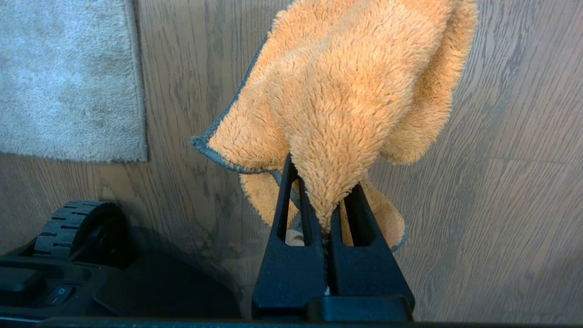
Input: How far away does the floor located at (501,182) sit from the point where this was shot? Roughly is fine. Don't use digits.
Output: forty-six centimetres
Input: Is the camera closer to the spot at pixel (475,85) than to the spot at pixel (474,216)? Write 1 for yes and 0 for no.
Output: 1
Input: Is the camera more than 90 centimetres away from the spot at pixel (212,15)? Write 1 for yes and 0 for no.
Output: 0
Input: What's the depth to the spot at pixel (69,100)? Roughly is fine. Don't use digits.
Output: forty-two centimetres
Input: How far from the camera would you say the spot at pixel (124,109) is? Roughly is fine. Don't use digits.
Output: forty-two centimetres
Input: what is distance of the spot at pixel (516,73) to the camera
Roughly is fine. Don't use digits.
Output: forty centimetres
